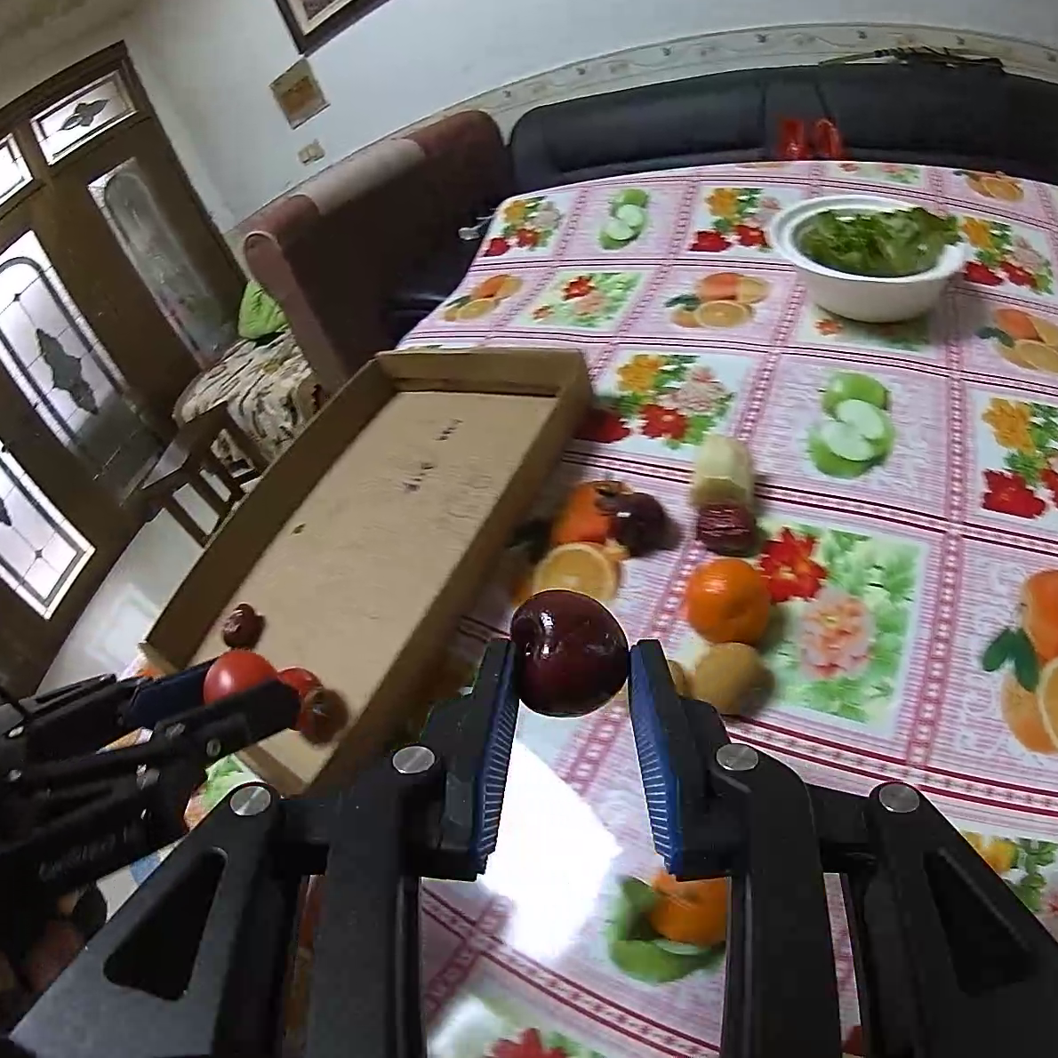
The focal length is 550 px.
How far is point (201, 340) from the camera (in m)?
2.605
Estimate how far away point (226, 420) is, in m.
1.611
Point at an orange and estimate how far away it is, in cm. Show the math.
Location: (725, 598)
Edges: (725, 642), (730, 558)
Apparent size = √((730 - 725)² + (642 - 558)²) = 84 px
True size ≈ 3.3 cm
Depth = focal length · true size / apparent size = 550 · 3.3 / 84 = 21.6 cm
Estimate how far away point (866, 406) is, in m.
0.281
